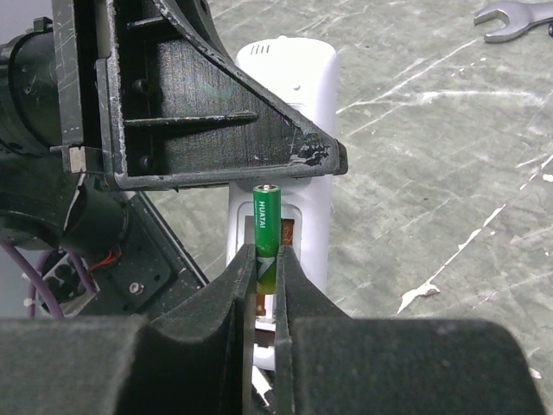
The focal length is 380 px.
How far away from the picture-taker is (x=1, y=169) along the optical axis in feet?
0.889

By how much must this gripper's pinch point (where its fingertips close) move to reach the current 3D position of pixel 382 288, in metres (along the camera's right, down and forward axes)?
(0.086, 0.045, 0.141)

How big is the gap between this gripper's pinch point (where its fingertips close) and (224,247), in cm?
20.9

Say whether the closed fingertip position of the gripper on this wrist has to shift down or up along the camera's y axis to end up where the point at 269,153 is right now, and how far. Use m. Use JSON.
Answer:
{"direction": "up", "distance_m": 0.038}

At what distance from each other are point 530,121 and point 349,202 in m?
0.161

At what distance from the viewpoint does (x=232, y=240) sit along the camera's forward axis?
0.528ft

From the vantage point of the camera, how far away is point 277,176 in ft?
0.468

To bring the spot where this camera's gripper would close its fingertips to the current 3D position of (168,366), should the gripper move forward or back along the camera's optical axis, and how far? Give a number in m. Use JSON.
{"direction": "back", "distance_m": 0.110}

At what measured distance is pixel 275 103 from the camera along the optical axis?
141 millimetres

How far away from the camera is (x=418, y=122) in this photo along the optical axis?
13.21 inches

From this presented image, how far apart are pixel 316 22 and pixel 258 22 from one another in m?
0.077

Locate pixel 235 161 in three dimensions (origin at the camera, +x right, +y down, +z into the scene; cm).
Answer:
(-1.6, -1.8, 14.5)

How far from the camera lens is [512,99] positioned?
31.4 centimetres

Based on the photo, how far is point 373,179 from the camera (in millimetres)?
329

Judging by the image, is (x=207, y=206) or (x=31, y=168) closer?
(x=31, y=168)

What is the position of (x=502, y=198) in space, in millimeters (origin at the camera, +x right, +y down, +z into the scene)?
(175, -7, 286)

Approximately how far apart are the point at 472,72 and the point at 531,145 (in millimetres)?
89

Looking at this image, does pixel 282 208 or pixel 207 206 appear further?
pixel 207 206

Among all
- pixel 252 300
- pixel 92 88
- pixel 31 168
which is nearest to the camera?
pixel 252 300

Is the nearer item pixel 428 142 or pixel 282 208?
pixel 282 208

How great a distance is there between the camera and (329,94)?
155mm

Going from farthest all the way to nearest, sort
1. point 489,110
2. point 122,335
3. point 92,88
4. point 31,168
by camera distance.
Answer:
point 489,110, point 31,168, point 92,88, point 122,335

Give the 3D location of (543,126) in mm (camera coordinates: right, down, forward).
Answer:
(216, -65, 297)

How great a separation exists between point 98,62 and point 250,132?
6.2 centimetres

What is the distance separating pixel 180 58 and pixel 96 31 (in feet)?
0.112

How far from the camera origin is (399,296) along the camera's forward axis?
0.932 ft

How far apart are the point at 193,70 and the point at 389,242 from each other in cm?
21.5
